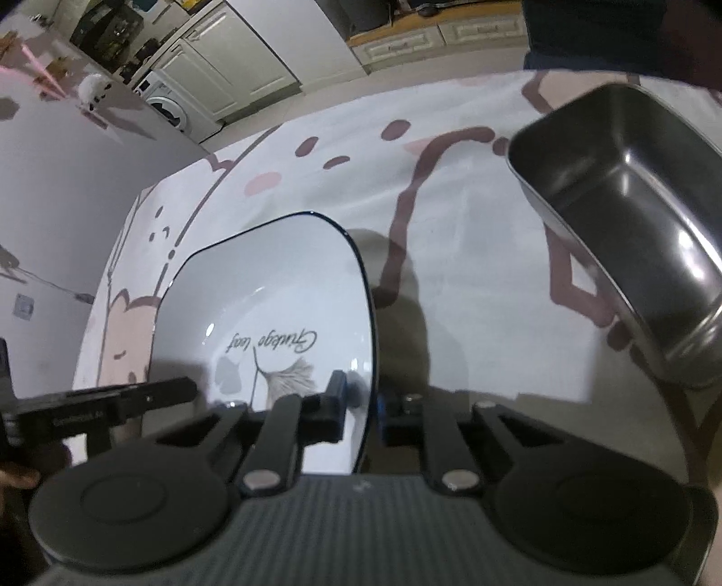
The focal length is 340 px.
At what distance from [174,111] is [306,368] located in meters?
2.933

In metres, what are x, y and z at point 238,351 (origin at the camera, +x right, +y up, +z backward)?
(-0.074, -0.027, -0.191)

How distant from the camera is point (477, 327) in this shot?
16.2 cm

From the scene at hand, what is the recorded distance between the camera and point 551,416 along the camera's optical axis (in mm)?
131

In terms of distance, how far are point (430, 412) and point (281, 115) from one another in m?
2.288

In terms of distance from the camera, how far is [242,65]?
1.694m

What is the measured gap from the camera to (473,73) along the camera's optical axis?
125.7 cm

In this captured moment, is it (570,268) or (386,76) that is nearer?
(570,268)

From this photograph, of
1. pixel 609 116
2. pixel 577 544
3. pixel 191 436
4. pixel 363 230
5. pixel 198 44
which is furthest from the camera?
pixel 198 44

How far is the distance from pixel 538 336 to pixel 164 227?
0.442 meters

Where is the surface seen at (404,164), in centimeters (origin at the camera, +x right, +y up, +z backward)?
(3.0, 10.0, -22.1)

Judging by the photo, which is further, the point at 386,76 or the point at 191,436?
the point at 386,76

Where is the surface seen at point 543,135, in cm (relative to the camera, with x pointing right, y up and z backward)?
(9.3, 8.8, -13.7)

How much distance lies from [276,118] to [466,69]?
1253 mm

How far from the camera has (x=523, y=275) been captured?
0.158m

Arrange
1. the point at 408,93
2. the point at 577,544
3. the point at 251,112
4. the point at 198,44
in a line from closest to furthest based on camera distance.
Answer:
1. the point at 577,544
2. the point at 408,93
3. the point at 198,44
4. the point at 251,112

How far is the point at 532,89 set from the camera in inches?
7.42

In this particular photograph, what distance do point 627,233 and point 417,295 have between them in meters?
0.126

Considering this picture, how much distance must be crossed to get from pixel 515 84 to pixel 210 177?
349 millimetres

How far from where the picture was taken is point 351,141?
10.08 inches

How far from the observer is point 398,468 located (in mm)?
143

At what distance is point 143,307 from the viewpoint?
0.344 meters

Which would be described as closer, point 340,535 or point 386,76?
point 340,535
